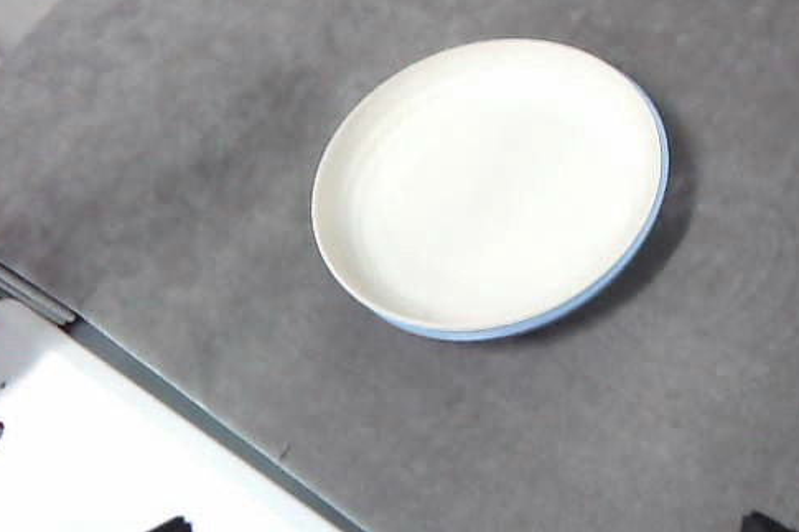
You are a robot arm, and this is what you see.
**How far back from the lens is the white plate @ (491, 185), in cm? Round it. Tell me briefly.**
From the viewpoint of this photo, the white plate @ (491, 185) is 45 centimetres away.

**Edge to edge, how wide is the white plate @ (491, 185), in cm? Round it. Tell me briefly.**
The white plate @ (491, 185) is roughly 20 centimetres across.

